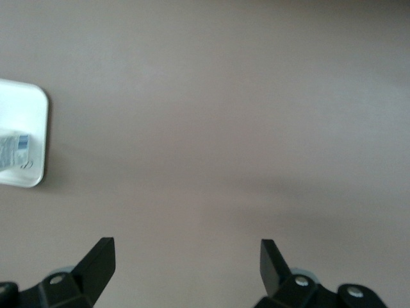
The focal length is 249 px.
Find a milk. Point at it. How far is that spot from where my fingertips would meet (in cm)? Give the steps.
Where the fingertips would meet: pixel (190, 245), depth ≈ 16.4 cm
Milk: pixel (12, 151), depth ≈ 49.9 cm
Forward = object depth - fingertip depth = 49.9 - 16.4 = 33.5 cm
Right of the fingertips ≈ -38.3 cm
Down from the fingertips ≈ -6.6 cm
Straight-line distance = sqrt(forward^2 + right^2 + down^2) = sqrt(33.5^2 + (-38.3)^2 + (-6.6)^2) = 51.3 cm
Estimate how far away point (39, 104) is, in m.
0.522
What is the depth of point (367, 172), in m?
0.540
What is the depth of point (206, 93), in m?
0.520
